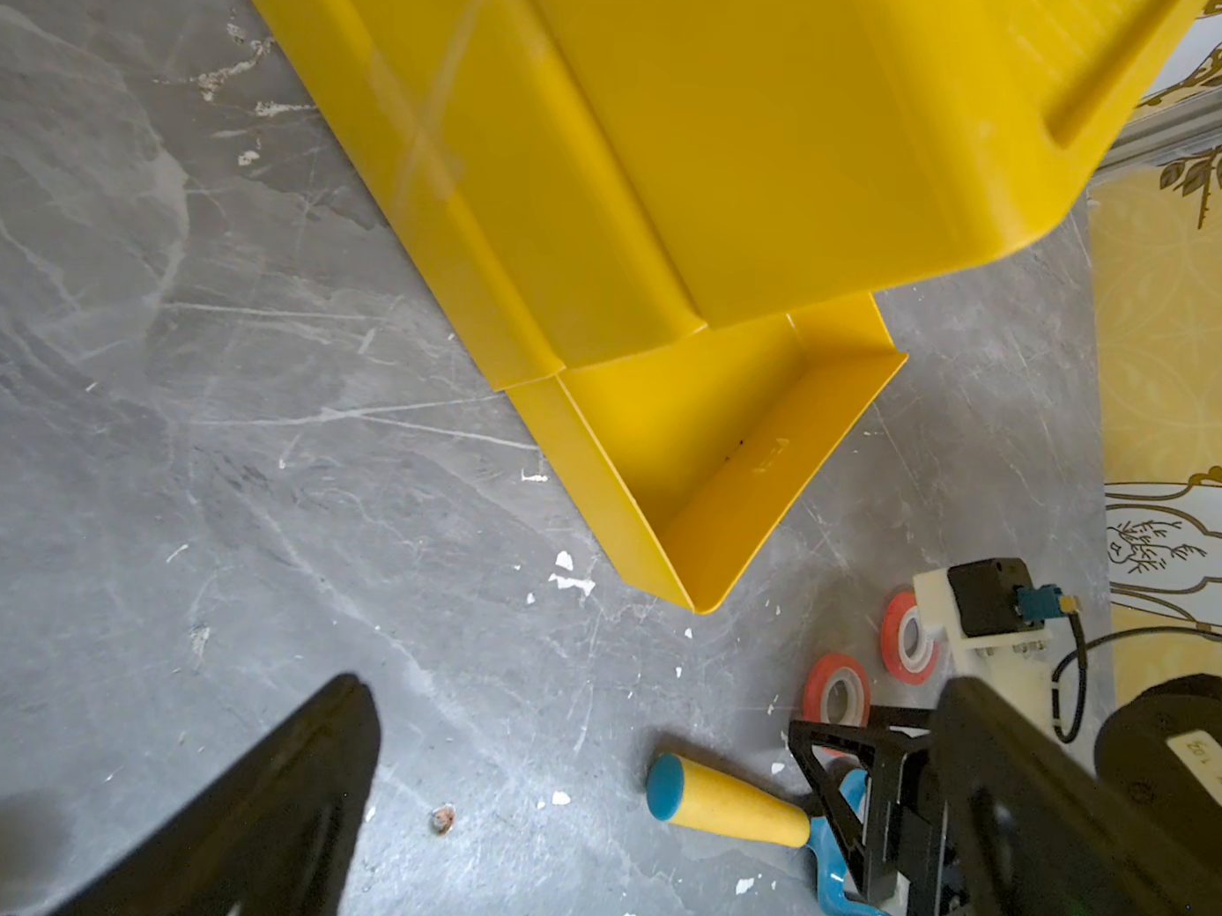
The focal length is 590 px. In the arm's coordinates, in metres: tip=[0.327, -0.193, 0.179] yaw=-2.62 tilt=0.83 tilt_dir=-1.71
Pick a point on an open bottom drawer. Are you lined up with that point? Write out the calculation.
Open bottom drawer: at (720, 449)
Going straight down, the gripper lands at: (406, 566)
Error right in the picture ≈ 0.164 m
Error up in the picture ≈ 0.046 m
Picture right, in the arm's axes = (cos(yaw), sin(yaw)) = (cos(-2.62), sin(-2.62)) = (-0.867, -0.498)
Picture up, in the arm's axes = (-sin(yaw), cos(yaw)) = (0.498, -0.867)
Move = error right · picture right + error up · picture up = 0.164 · (-0.867, -0.498) + 0.046 · (0.498, -0.867) = (-0.119, -0.122) m
Target = tip + move = (0.327, -0.193) + (-0.119, -0.122) = (0.208, -0.315) m
Distance to move = √((-0.119)² + (-0.122)²) = 0.170 m
Lined up (within 0.02 m)? 0.170 ≥ 0.02, so no
